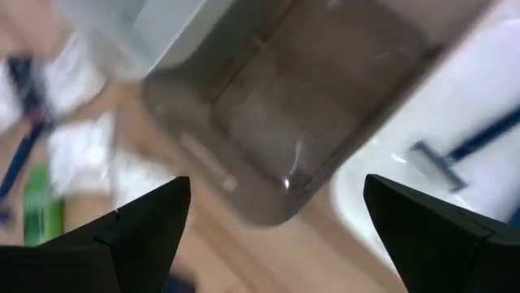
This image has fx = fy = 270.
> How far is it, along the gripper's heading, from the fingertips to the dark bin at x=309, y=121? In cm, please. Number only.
12.7
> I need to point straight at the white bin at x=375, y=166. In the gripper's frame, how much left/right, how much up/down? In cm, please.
right 8.2, down 3.3
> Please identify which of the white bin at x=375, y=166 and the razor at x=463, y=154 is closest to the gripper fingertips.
white bin
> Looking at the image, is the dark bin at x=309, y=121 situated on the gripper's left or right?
right
